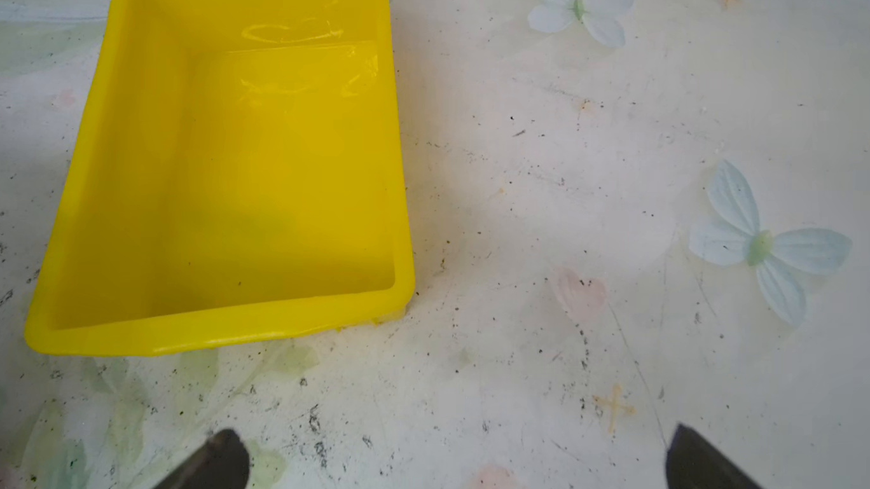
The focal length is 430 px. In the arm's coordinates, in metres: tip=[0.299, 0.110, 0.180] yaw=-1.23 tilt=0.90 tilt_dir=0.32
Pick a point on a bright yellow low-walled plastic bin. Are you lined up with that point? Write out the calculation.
Bright yellow low-walled plastic bin: at (231, 231)
Spot straight below the gripper: (444, 429)
Error right in the picture ≈ -0.147 m
Error up in the picture ≈ 0.115 m
Picture right, in the arm's axes = (cos(yaw), sin(yaw)) = (cos(-1.23), sin(-1.23)) = (0.334, -0.942)
Picture up, in the arm's axes = (-sin(yaw), cos(yaw)) = (0.942, 0.334)
Move = error right × picture right + error up × picture up = -0.147 × (0.334, -0.942) + 0.115 × (0.942, 0.334) = (0.059, 0.177) m
Goal = tip + move = (0.299, 0.110) + (0.059, 0.177) = (0.358, 0.287) m
Distance to move = √(0.059² + 0.177²) = 0.187 m
Lined up (within 0.02 m)? 0.187 ≥ 0.02, so no
